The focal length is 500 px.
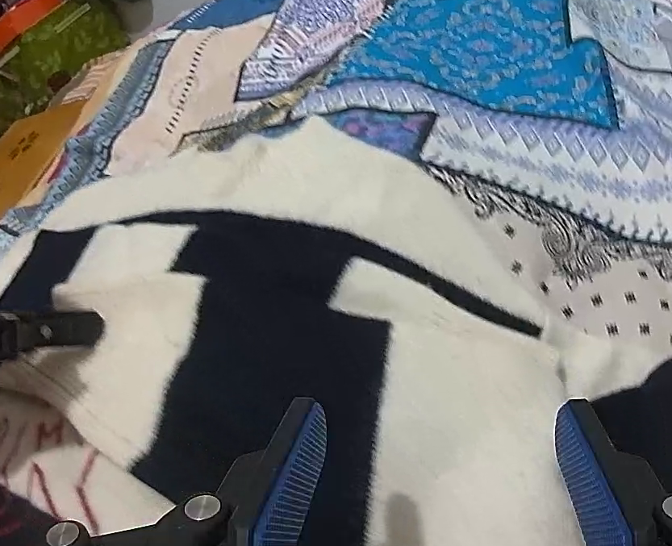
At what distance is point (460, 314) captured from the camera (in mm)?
231

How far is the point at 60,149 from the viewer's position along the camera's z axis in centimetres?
74.0

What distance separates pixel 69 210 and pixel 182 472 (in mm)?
298

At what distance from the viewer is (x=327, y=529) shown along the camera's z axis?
160 mm

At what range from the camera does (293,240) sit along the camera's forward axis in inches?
10.17

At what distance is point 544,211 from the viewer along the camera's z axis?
0.28 m

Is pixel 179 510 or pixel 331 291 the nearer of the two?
pixel 179 510

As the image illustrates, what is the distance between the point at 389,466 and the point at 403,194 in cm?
14.9

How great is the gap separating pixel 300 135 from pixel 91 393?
20.2cm

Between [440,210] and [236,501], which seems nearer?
[236,501]

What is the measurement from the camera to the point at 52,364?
0.23 m

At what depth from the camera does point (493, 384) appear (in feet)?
0.67

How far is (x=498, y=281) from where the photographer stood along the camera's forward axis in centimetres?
24.7

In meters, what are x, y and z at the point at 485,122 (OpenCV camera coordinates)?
(0.110, -0.117, 0.356)

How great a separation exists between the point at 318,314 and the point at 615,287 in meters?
0.17

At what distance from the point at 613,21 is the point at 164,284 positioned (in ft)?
1.69

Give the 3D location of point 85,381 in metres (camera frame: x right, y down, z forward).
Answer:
(-0.126, 0.050, 0.220)

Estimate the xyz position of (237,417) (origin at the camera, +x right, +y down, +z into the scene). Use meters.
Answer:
(-0.040, 0.056, 0.188)

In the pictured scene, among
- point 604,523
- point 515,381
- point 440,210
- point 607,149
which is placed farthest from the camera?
point 607,149

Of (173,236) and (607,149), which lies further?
(607,149)

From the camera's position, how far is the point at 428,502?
0.16 meters

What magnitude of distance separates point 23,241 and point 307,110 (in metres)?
0.28

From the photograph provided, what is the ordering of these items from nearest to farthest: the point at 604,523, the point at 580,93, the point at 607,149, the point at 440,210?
the point at 604,523 → the point at 440,210 → the point at 607,149 → the point at 580,93
